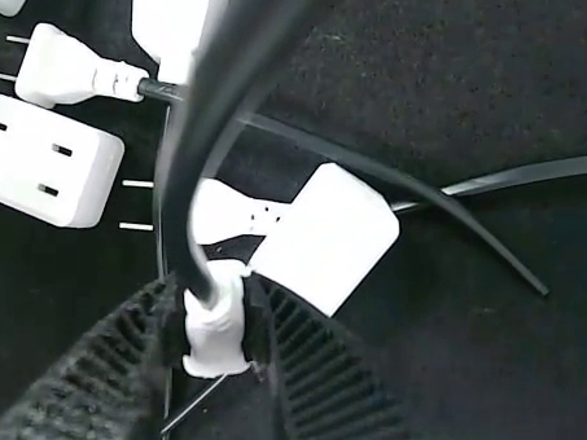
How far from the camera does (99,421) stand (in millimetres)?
87

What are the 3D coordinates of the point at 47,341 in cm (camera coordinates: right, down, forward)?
(-7.6, 3.8, 17.9)

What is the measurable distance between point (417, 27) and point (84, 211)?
109 millimetres

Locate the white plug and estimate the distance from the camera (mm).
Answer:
(214, 329), 120 mm

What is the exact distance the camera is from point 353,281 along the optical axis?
157 millimetres

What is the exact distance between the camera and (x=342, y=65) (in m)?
0.17

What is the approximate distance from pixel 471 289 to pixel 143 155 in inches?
4.07

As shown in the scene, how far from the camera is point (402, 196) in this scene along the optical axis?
6.66 inches

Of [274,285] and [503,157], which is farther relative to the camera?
[503,157]

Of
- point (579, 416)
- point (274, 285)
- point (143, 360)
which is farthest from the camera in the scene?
point (579, 416)

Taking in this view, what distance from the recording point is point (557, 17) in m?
0.17

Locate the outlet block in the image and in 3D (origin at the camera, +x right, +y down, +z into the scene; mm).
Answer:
(31, 175), at (-72, -12, 159)

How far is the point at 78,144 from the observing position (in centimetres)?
15.8

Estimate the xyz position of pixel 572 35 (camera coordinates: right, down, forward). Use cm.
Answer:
(7.7, -5.1, 16.9)

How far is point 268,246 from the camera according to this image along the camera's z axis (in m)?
0.16

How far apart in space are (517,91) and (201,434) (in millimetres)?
134

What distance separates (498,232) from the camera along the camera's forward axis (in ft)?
0.55

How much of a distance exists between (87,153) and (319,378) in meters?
0.10

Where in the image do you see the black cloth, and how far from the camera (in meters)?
(522, 67), 0.170 meters

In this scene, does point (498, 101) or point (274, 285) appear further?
point (498, 101)
